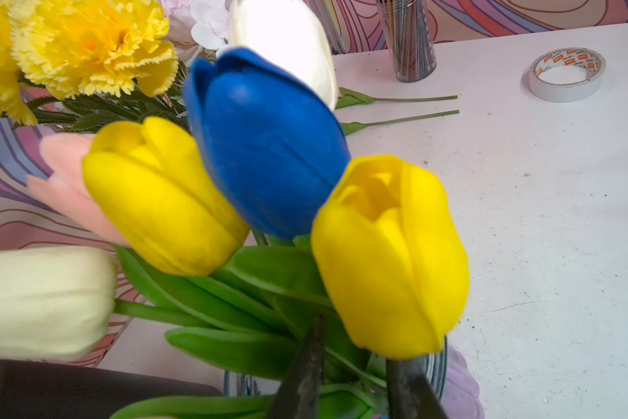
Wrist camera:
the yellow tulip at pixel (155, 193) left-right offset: left: 4.7 cm
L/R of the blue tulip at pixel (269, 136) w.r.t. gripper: left
